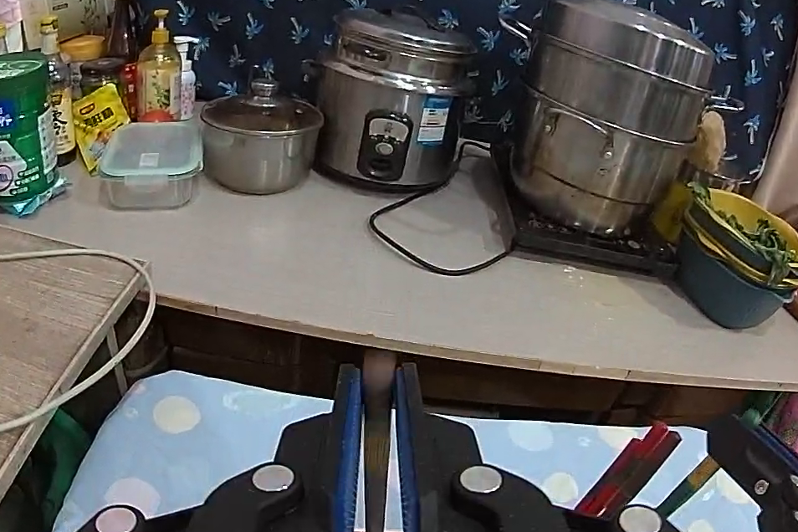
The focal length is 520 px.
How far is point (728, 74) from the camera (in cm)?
83.5
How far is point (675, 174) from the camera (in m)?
0.690
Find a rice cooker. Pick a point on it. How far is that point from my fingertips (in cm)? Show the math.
Where the fingertips would meet: pixel (377, 378), depth ≈ 13.1 cm
Rice cooker: pixel (397, 84), depth ≈ 70.9 cm
Ahead = object depth - fingertip depth = 70.9 - 13.1 = 57.8 cm
Right of the fingertips ≈ 2.7 cm
Down from the fingertips ≈ -26.1 cm
Distance = √(ahead² + right² + down²) = √(57.8² + 2.7² + (-26.1)²) = 63.5 cm
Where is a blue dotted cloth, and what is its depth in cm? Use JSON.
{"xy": [178, 435], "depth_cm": 42.2}
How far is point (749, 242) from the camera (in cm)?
57.3
